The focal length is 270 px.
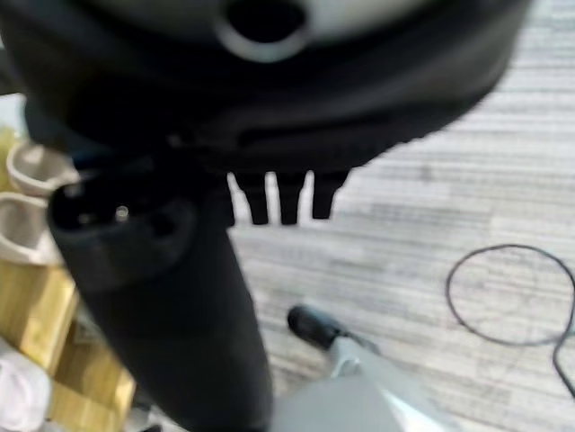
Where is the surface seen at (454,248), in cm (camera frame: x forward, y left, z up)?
(46.1, -28.9, -3.8)

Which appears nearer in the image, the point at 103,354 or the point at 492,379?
the point at 492,379

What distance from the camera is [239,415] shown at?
100mm

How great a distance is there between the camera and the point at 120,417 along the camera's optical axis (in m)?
0.492

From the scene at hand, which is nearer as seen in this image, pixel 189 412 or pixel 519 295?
pixel 189 412

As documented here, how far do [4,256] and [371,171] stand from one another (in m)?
0.632

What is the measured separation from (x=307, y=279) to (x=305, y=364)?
0.154m

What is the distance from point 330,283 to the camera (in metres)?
0.512

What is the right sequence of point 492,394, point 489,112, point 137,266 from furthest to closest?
point 489,112 → point 492,394 → point 137,266

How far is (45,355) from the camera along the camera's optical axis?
1.233 feet

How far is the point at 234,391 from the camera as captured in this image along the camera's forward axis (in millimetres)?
91

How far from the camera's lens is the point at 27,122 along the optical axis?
0.062m

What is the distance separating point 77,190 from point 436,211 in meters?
0.527

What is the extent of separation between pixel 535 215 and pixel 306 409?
0.499 metres

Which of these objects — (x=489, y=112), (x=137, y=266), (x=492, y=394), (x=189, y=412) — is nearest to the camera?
(x=137, y=266)

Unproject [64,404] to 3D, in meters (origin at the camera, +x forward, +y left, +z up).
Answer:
(0.522, 0.436, -0.350)

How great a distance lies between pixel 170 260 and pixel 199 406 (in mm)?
55

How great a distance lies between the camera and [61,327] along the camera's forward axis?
0.382 m

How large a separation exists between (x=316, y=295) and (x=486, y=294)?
278 mm

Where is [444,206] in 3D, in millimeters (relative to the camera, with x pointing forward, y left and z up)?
(480, -284, 36)

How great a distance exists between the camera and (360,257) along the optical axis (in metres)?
0.505

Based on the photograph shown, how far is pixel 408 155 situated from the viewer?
1.710 feet
